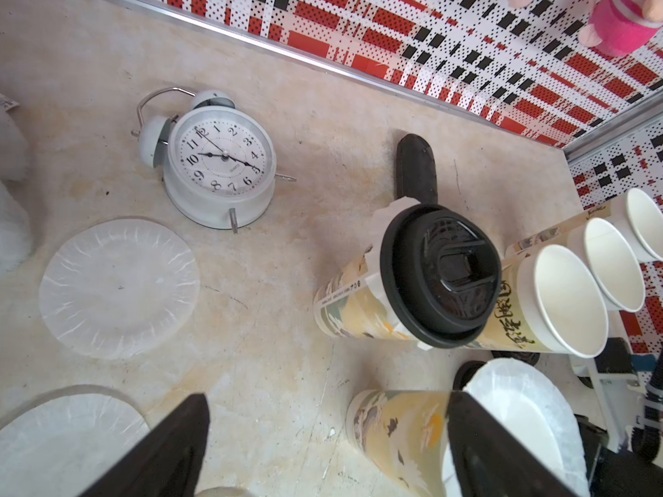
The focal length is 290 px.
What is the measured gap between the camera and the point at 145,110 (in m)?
0.323

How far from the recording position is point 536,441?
0.191 meters

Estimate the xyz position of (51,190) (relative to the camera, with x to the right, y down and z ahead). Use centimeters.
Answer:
(-25.8, -5.0, 26.6)

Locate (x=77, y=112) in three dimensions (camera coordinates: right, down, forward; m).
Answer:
(-0.259, -0.130, 0.294)

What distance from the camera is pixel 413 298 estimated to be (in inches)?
6.91

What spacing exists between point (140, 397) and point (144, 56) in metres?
0.349

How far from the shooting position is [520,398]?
0.189m

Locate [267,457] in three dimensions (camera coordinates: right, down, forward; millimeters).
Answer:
(-59, 180, 275)

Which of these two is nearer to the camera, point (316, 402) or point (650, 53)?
point (316, 402)

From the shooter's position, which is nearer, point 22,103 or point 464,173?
point 22,103

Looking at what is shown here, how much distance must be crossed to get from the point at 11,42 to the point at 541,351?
1.877 feet

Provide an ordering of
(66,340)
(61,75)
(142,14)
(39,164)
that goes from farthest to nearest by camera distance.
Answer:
(142,14) → (61,75) → (39,164) → (66,340)

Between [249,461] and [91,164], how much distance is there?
305 millimetres

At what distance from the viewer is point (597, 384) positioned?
28.4cm

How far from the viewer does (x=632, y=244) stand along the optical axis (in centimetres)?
34.6

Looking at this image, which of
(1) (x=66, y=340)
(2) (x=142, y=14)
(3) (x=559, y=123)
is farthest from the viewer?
(3) (x=559, y=123)

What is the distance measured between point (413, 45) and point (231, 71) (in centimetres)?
31.0

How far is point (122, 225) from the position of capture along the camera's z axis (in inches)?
10.93

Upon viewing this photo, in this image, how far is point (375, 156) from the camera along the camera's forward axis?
444 mm

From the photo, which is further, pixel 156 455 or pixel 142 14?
pixel 142 14

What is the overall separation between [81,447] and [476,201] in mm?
566

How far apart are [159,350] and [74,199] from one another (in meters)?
0.155

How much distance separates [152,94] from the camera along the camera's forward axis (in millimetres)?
296
